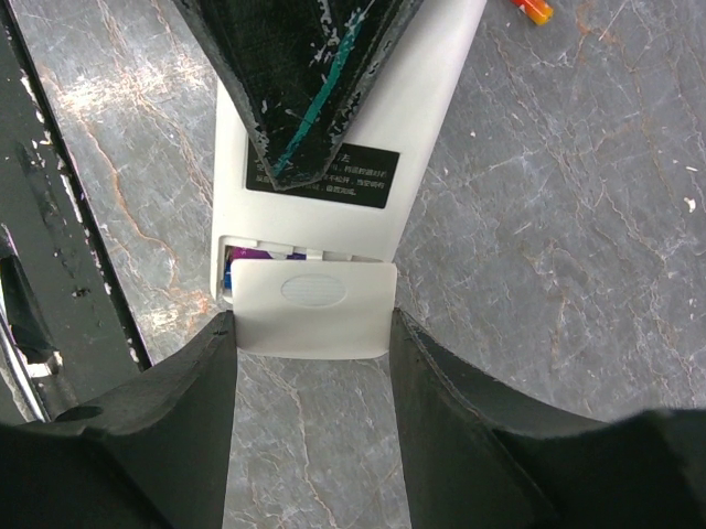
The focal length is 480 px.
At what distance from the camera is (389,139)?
0.367 feet

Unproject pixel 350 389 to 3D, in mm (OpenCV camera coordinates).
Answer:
(-2, 78, 296)

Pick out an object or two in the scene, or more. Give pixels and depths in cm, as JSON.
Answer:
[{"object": "white battery cover", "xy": [312, 292], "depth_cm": 13.9}, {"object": "remote control", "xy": [318, 226], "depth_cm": 12.7}, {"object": "table", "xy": [571, 276], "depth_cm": 31.1}]

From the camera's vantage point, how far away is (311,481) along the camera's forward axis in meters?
0.302

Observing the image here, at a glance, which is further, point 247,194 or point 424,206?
point 424,206

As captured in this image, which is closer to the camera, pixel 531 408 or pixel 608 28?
pixel 531 408

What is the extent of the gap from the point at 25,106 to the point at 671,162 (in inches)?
14.76

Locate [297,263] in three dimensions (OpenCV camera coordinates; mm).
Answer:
(-16, 0, 135)

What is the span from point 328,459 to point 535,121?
9.52 inches

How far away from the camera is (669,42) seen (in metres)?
0.295

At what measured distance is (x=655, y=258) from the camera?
32.0 centimetres

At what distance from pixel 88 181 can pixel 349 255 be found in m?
0.182

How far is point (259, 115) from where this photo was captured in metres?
0.099

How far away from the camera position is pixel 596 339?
32.3 cm

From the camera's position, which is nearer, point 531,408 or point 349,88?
point 531,408

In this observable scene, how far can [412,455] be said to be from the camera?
0.110 m

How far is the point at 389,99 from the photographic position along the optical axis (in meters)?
0.106

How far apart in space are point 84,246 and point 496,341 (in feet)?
0.826
